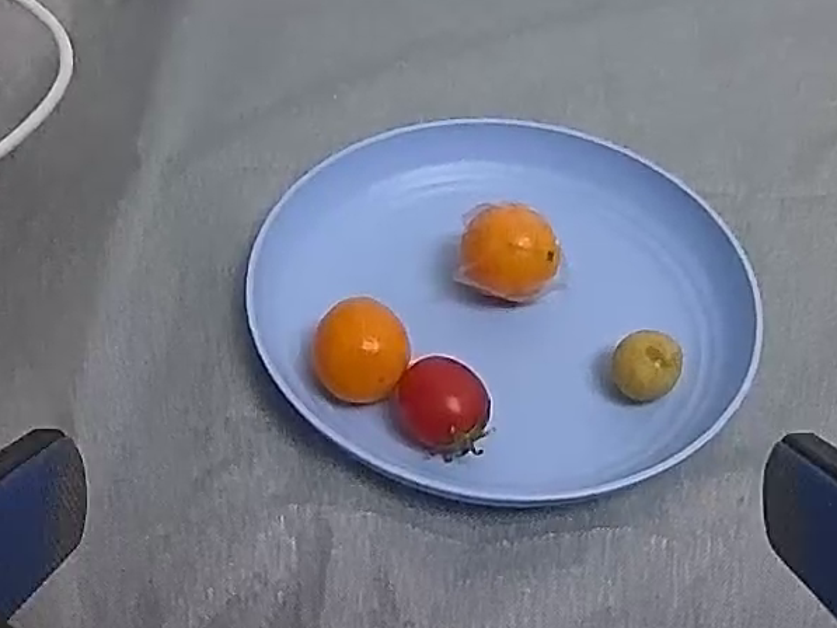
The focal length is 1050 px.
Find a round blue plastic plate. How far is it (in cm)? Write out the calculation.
Location: (687, 285)
Edges: (243, 298), (761, 329)
Size in pixels = √((761 − 243)² + (329 − 298)²) = 519 px
Physical size ≈ 19.5 cm
Distance = focal length × physical size ÷ size in pixels = 1050 × 19.5 ÷ 519 = 39.5 cm
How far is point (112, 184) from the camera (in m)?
0.430
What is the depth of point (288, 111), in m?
0.504
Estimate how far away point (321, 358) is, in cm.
36.0
